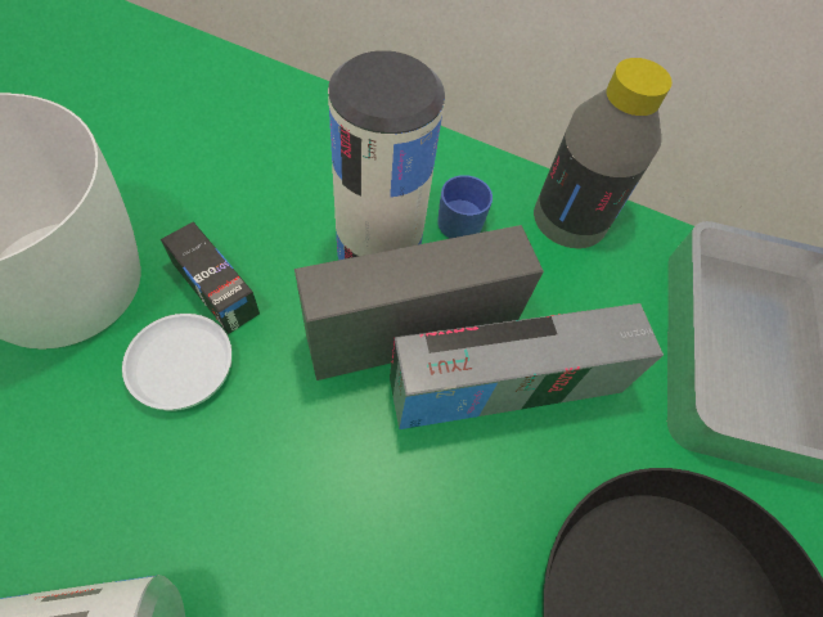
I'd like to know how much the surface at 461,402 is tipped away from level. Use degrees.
90
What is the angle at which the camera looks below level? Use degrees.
60
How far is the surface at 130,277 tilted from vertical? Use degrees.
10
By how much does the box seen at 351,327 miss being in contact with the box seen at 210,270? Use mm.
31
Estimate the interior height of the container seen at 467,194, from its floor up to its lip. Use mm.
22
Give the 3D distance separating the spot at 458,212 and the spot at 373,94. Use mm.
120
